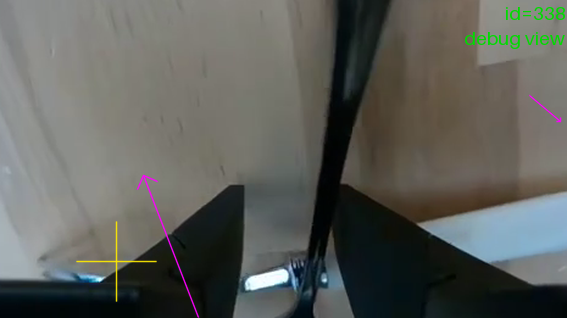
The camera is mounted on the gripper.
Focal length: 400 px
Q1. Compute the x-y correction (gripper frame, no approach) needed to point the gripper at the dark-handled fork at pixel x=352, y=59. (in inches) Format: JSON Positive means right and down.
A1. {"right_in": 0.5, "down_in": -1.6}

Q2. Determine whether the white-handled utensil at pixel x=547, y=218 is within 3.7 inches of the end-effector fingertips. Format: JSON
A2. {"value": true}

